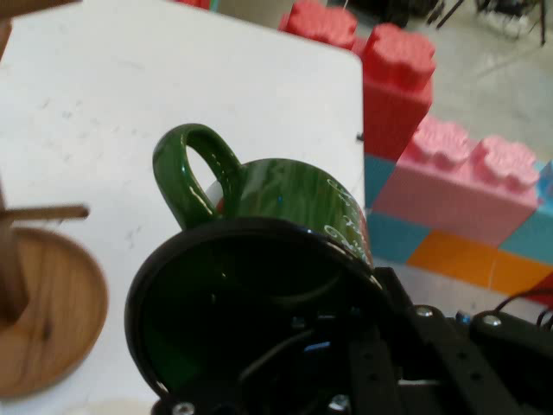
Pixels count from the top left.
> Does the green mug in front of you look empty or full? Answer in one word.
Empty
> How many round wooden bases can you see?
There is one round wooden base.
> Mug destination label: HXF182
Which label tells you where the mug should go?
Label HXF182
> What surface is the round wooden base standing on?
It is standing on a white tabletop.
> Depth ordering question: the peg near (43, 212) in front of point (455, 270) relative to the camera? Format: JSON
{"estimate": true}
